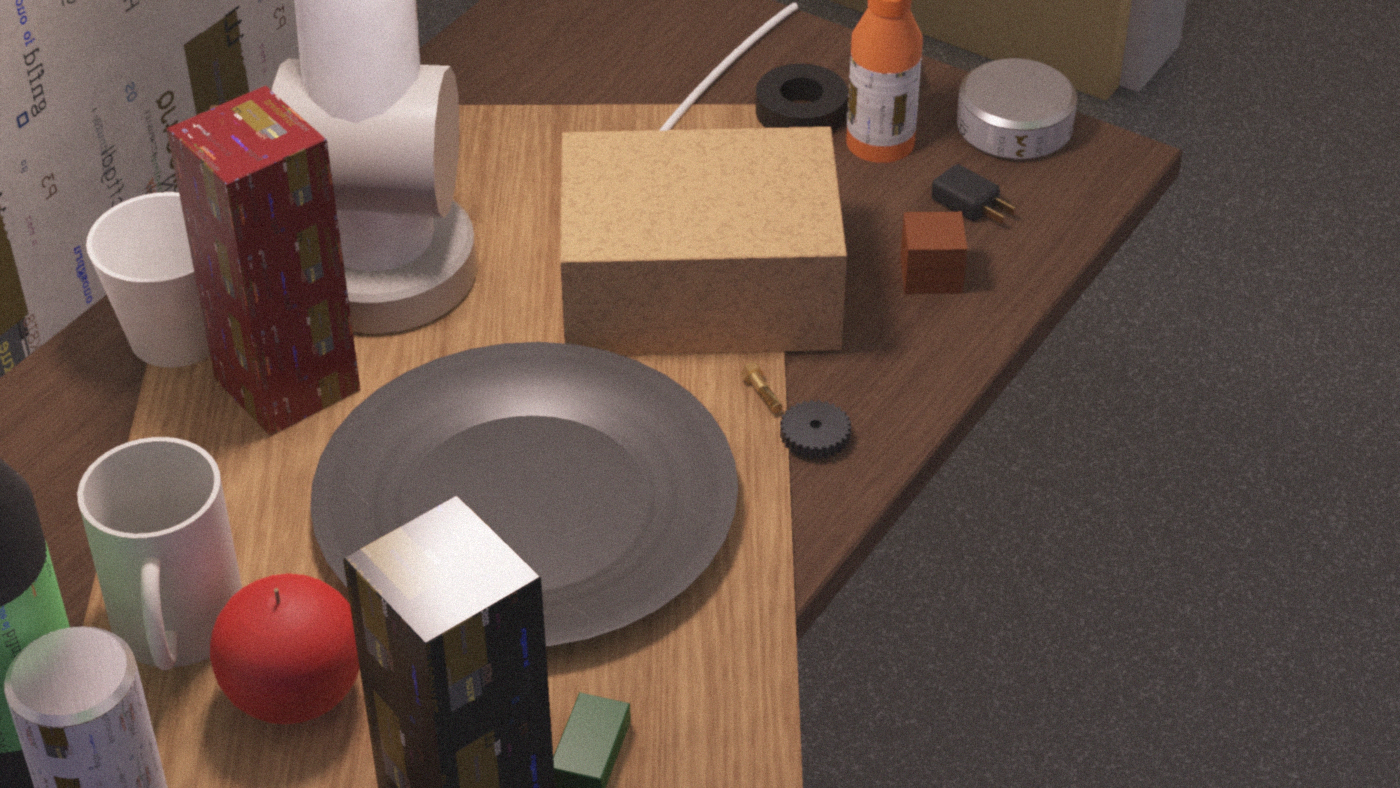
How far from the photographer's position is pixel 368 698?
1.229m

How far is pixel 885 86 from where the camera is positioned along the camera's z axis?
166.8 cm

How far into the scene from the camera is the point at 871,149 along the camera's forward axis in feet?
5.604

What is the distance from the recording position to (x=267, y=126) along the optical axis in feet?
4.605

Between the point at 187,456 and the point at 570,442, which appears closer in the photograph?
the point at 187,456

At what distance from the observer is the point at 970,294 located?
1609 millimetres

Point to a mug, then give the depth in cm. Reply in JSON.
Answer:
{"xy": [164, 568], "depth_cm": 131.2}

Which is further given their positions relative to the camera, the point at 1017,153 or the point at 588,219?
the point at 1017,153

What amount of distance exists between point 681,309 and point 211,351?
0.303 metres

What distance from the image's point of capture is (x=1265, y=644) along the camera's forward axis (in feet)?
7.313

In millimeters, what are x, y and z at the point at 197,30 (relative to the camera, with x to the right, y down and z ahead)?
(-406, -293, 1913)

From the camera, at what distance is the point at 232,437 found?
4.937 feet

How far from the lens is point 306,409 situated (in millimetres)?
1512

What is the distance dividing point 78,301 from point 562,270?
1.911 ft

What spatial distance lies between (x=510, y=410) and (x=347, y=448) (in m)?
0.108

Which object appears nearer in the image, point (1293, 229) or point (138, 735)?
point (138, 735)

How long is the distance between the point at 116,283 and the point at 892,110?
0.555 m

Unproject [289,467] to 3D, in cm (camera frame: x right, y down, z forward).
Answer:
(-25.7, 4.6, 148.5)
